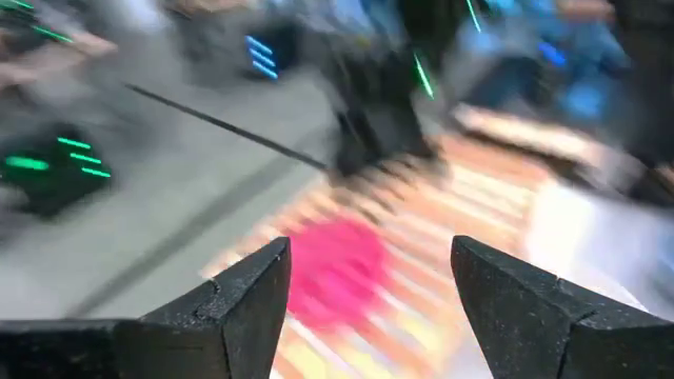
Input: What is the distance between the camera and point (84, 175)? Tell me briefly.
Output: Looks like 2.27 metres.
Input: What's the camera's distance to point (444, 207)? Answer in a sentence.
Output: That's 0.44 metres.
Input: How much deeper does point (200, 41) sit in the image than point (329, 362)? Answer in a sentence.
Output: Point (200, 41) sits 2.79 metres further back.
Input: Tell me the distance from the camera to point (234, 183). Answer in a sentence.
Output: Point (234, 183) sits about 2.24 metres away.
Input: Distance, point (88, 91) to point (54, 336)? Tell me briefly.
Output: Close to 2.95 metres.
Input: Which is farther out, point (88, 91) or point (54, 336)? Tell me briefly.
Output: Looks like point (88, 91).
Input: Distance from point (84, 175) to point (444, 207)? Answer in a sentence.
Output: It comes to 2.61 metres.
